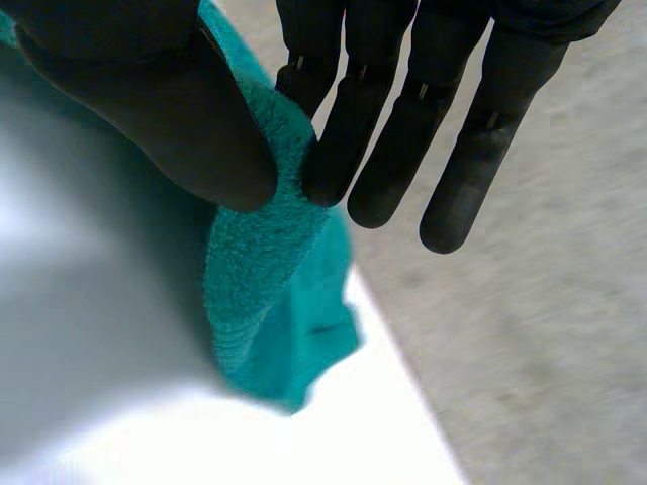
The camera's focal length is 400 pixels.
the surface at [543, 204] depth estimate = 53.8 cm
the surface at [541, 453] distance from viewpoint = 52.7 cm
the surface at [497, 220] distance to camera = 55.9 cm
